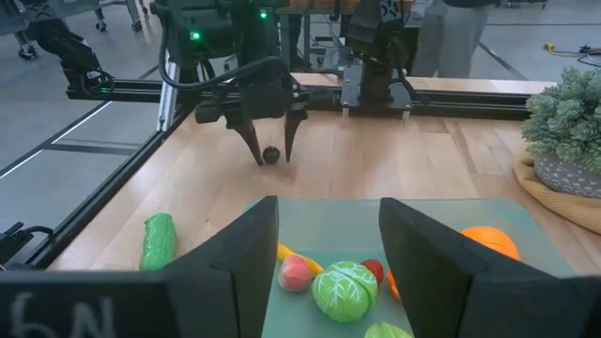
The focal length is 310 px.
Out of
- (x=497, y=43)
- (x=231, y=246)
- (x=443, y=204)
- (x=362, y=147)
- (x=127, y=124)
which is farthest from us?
(x=497, y=43)

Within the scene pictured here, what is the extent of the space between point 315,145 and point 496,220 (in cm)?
27.0

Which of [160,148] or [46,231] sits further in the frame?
[160,148]

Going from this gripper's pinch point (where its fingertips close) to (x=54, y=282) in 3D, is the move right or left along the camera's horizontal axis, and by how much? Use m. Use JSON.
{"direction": "left", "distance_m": 0.038}

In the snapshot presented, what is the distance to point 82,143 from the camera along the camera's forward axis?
2.086 m

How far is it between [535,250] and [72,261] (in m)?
0.446

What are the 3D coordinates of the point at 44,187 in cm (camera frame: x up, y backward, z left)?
(-11.8, -170.8, 144.8)

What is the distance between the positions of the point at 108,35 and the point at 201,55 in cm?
448.7

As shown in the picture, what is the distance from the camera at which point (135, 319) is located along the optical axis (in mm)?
35

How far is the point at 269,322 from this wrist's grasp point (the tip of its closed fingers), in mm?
198

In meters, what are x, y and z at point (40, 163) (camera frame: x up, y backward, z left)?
(0.017, -1.900, 1.634)

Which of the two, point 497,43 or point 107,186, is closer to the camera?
point 107,186

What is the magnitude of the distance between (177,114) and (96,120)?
2.276 meters

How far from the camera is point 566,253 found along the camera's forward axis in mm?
312

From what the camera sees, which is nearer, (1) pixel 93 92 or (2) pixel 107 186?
(2) pixel 107 186

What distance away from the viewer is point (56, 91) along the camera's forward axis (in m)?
2.872

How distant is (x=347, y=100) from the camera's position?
0.546 m

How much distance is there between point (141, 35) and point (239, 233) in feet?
14.892

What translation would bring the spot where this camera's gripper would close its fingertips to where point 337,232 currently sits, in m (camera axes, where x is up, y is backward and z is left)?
(-0.048, -0.199, -0.028)

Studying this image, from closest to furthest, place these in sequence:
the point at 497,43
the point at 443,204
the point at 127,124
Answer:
1. the point at 443,204
2. the point at 127,124
3. the point at 497,43

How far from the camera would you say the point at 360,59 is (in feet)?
1.693

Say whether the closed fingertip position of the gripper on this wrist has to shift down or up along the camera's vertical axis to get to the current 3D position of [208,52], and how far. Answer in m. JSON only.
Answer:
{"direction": "up", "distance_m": 0.144}

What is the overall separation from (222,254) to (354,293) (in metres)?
0.203

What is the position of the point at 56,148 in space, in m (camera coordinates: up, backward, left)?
(0.120, -2.036, 1.644)

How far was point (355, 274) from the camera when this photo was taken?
253mm

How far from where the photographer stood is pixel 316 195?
1.283ft

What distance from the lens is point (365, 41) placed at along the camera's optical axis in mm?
482
